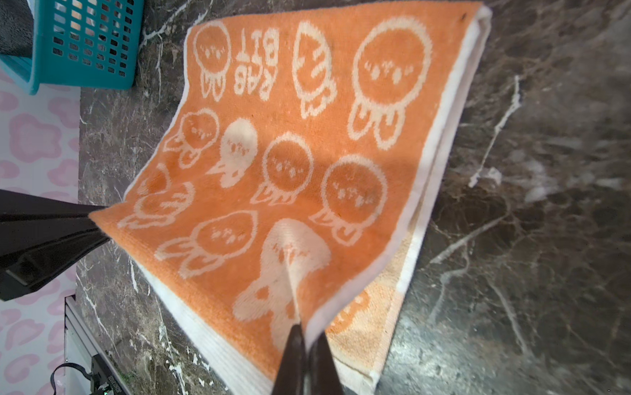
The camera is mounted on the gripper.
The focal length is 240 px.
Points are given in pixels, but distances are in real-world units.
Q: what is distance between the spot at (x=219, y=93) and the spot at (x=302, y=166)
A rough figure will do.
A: About 12 cm.
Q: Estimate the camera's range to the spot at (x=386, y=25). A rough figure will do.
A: 15 cm or so.
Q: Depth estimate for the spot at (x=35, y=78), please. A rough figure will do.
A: The spot at (x=35, y=78) sits about 25 cm away.
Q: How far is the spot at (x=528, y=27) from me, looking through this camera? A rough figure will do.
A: I'd say 12 cm.
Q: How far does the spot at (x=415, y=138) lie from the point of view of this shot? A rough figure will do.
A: It's 14 cm away.
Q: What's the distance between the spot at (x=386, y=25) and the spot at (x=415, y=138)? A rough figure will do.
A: ~7 cm
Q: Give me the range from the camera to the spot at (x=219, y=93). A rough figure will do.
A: I'd estimate 23 cm.
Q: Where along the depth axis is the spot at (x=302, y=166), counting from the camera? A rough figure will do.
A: Approximately 18 cm.
